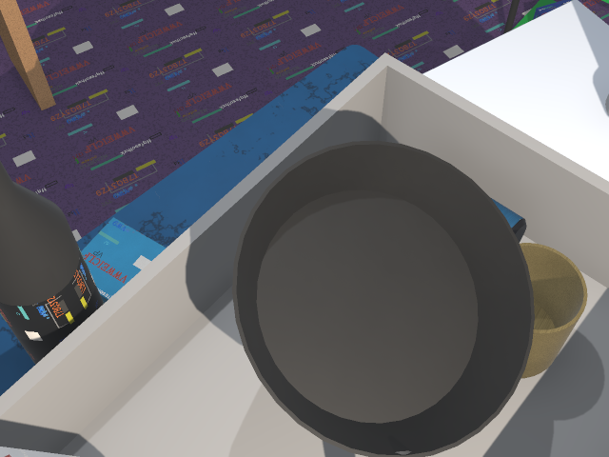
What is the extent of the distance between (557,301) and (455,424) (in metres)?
0.188

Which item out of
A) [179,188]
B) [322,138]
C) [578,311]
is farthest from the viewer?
[179,188]

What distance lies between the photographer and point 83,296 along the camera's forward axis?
635 millimetres

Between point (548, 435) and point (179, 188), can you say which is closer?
point (548, 435)

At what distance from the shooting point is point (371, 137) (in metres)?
0.842

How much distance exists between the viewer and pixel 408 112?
2.617ft

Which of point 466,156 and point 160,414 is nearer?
point 160,414

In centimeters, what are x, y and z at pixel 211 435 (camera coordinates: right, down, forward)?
(-8.0, 17.8, 69.1)

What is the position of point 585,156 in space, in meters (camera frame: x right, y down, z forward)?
(0.301, -0.077, 0.863)

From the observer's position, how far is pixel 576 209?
0.726 metres

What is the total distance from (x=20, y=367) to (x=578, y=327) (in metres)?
0.512

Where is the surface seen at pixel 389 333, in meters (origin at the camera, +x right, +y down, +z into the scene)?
(0.067, 0.083, 0.631)

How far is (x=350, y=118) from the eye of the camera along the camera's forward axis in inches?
30.43

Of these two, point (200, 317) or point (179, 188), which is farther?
point (179, 188)

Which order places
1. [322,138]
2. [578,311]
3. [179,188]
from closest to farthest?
[578,311]
[322,138]
[179,188]

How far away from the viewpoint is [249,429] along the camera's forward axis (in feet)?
2.274

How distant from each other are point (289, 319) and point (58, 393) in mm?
191

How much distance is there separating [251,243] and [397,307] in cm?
13.3

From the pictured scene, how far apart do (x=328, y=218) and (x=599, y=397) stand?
29.4 centimetres

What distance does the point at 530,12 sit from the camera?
7.105 ft

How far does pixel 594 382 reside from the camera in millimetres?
716

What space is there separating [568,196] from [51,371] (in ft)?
1.517

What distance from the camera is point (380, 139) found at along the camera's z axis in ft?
2.827
